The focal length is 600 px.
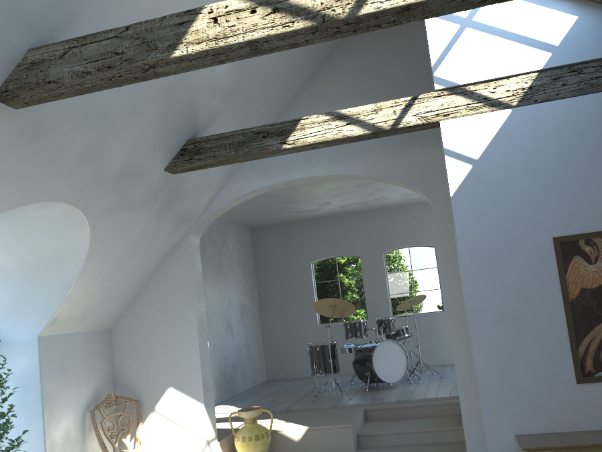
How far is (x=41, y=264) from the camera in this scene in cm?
522

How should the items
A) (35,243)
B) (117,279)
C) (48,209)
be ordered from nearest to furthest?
(48,209), (35,243), (117,279)

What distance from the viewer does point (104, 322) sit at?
630 cm

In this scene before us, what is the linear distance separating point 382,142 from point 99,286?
122 inches

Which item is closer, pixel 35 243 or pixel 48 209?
pixel 48 209

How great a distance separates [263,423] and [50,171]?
432 centimetres

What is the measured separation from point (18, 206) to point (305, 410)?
486 centimetres

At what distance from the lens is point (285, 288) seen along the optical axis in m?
11.4

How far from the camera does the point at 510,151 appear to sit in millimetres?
4448

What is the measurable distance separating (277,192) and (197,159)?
338 cm

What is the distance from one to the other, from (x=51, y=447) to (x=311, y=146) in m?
3.55

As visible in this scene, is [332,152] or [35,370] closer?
[35,370]

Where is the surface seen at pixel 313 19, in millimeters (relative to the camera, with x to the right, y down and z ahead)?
(59, -979, 2846)

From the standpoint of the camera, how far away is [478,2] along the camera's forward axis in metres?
2.79

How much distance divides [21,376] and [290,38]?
13.7 ft

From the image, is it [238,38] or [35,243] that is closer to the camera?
[238,38]

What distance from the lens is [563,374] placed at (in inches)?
165

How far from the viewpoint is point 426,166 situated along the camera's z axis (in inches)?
231

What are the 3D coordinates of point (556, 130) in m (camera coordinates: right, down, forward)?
(1.88, -0.70, 4.38)

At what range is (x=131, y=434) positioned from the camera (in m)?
6.34

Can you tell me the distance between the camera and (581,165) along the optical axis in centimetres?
431

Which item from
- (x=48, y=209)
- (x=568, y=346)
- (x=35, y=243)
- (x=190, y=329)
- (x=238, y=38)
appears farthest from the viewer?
(x=190, y=329)

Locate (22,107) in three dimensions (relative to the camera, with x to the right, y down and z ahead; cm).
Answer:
(-158, -67, 342)
